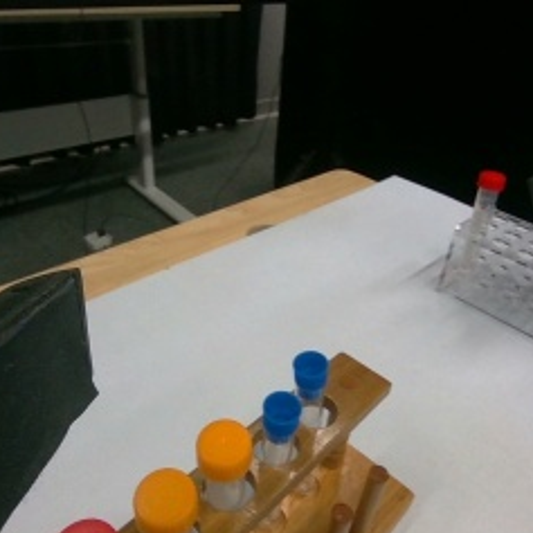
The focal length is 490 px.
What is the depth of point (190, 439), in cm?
32.7
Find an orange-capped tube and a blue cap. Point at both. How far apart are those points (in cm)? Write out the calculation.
Orange-capped tube: at (167, 491), depth ~ 16.3 cm
Blue cap: at (282, 403), depth ~ 20.3 cm
Difference in the image plane ~ 4.3 cm
Depth difference = 20.3 - 16.3 = 4.0 cm
Distance = sqrt(difference in the image plane**2 + depth difference**2) = sqrt(4.3**2 + 4.0**2) = 5.9 cm
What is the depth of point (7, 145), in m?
1.574
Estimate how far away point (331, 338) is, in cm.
42.2
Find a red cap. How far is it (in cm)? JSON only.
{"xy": [491, 181], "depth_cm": 42.1}
